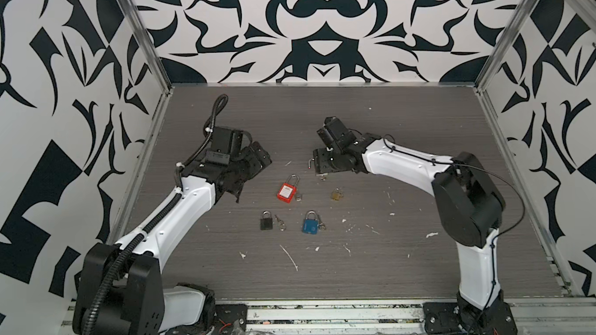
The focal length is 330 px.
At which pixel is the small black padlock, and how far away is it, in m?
(266, 222), 0.901 m
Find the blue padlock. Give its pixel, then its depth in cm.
(310, 224), 90.5 cm
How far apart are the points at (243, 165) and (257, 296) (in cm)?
31.8
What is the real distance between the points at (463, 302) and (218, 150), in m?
0.58
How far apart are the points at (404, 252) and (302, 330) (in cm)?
31.1
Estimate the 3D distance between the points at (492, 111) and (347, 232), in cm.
75.1
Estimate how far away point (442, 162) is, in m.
0.57
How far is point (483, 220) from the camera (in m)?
0.53
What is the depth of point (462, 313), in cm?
67.1
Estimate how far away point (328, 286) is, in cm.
80.9
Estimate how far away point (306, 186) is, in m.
0.98
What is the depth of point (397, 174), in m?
0.64
